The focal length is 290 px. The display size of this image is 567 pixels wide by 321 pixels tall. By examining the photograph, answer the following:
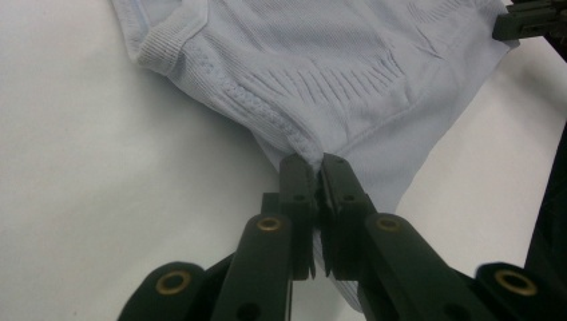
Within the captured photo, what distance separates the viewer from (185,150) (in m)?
0.142

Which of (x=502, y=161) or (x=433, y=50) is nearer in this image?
(x=433, y=50)

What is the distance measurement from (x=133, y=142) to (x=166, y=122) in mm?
18

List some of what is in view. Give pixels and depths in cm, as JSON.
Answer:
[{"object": "ribbed fabric", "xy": [321, 60], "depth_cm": 17.0}]

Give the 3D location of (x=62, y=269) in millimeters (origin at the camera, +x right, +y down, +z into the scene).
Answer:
(-82, 40, 107)

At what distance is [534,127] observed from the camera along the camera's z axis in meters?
0.296

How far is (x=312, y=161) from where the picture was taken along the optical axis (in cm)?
11.5

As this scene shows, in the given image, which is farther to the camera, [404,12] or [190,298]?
[404,12]

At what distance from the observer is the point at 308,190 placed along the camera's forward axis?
87mm

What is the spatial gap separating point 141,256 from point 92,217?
25mm

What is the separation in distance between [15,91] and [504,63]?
1.380 ft

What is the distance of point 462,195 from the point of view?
21.6cm

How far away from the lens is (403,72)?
0.622 ft

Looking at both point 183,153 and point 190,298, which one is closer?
point 190,298

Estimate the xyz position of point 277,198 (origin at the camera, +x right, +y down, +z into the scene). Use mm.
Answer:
(-2, 12, 92)

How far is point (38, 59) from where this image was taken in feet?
0.424

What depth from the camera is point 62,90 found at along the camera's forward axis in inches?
5.07

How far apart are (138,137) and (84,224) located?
0.043 meters
